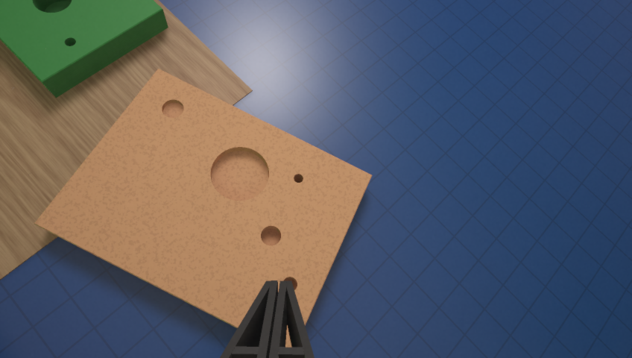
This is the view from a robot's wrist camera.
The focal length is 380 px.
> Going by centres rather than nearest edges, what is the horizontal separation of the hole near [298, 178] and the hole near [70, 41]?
15.9 centimeters
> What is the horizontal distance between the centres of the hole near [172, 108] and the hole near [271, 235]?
9.6 centimeters
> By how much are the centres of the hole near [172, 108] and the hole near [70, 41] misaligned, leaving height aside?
7.4 centimeters
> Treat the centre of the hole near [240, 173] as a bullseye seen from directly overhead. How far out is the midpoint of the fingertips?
7.6 centimeters
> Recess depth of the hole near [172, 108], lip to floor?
0.3 centimeters
